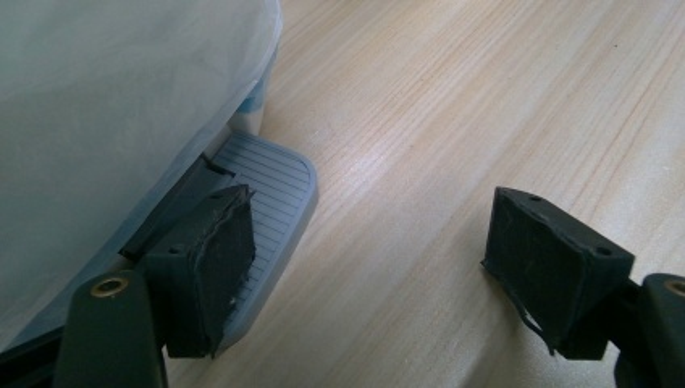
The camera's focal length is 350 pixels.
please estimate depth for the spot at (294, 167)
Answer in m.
About 0.127m.
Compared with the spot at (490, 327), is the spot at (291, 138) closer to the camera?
No.
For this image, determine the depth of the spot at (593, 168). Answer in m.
About 0.118m.
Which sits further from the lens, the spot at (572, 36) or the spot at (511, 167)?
The spot at (572, 36).
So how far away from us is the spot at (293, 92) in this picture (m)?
About 0.161m.
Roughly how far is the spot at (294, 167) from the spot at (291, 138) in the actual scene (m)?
About 0.023m.
